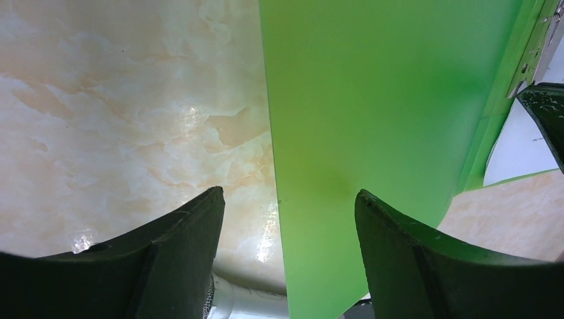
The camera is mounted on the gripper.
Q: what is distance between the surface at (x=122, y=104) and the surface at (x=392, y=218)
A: About 6.6 inches
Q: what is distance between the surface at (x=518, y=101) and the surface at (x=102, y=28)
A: About 13.2 inches
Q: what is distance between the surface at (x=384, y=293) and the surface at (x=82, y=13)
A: About 7.6 inches
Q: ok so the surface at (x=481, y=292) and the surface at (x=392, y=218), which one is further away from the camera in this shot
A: The surface at (x=392, y=218)
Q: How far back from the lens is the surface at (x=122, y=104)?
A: About 7.0 inches
